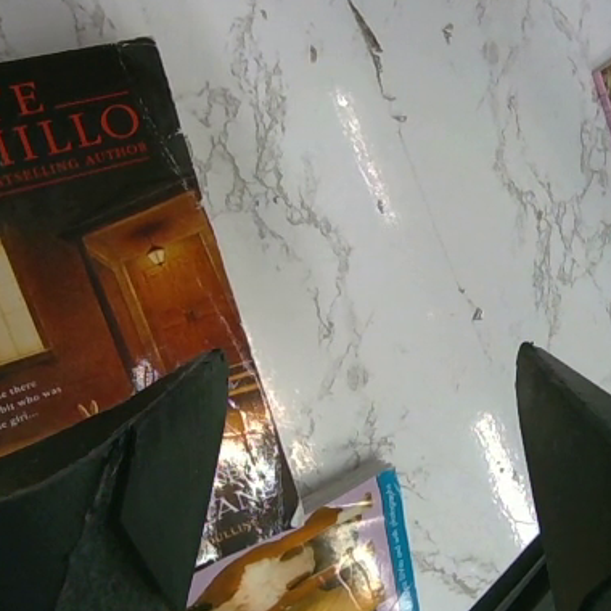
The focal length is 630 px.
Hand placement for shoving the dark book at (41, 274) away from the gripper: left or right side of it, from the camera's view?
=> right
To keep clear of the dark book, should the operator jog the gripper to the right or left, as seen in the camera image?
=> right
